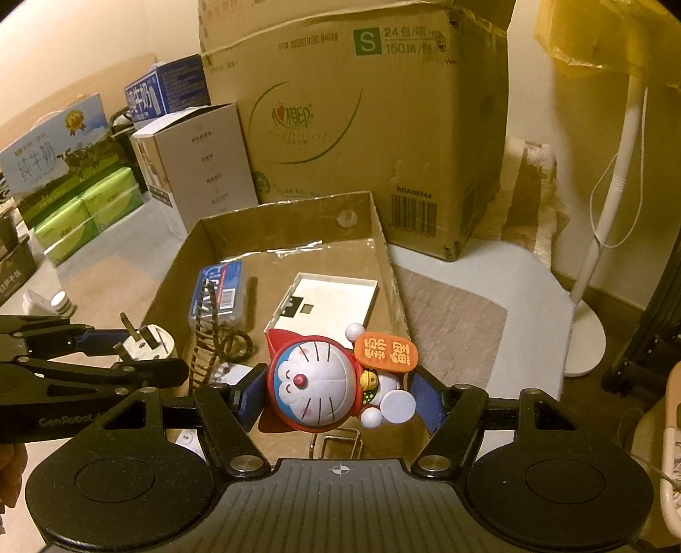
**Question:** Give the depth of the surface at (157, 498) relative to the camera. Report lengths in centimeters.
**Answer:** ~3.9 cm

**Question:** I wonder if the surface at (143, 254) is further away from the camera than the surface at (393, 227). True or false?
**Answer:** True

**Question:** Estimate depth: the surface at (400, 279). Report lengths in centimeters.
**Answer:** ~33.5 cm

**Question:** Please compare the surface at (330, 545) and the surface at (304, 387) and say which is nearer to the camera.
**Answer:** The surface at (330, 545)

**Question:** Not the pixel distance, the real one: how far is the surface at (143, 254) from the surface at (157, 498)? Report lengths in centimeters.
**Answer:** ~50.3 cm

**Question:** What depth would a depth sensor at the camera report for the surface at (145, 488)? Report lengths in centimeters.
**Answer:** ~4.0 cm

